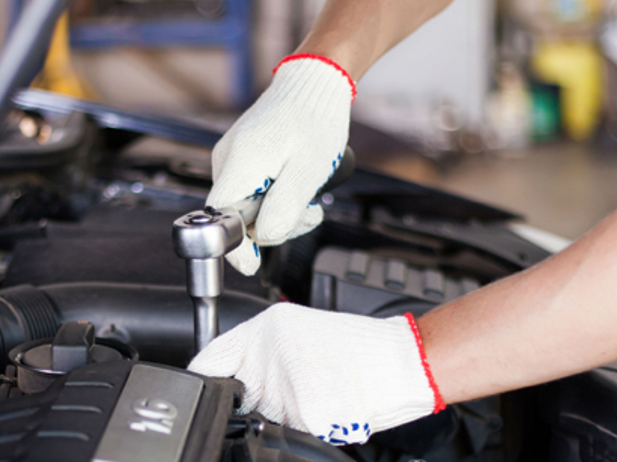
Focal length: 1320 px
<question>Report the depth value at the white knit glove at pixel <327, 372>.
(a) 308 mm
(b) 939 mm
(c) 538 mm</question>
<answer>b</answer>
